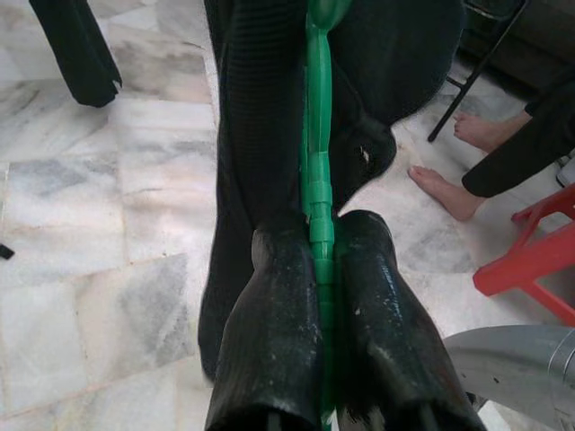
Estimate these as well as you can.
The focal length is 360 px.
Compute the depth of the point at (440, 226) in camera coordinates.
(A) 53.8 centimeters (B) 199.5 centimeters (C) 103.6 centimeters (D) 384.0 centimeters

C

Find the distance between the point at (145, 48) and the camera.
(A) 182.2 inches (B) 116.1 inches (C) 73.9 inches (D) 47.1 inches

D

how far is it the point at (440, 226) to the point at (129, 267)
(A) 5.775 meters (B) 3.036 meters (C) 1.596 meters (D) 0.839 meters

D

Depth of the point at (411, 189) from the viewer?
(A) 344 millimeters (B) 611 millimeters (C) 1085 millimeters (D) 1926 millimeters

C

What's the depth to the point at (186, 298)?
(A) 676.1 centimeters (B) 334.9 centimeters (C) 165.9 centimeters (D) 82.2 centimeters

D

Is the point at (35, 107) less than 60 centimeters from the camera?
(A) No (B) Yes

A

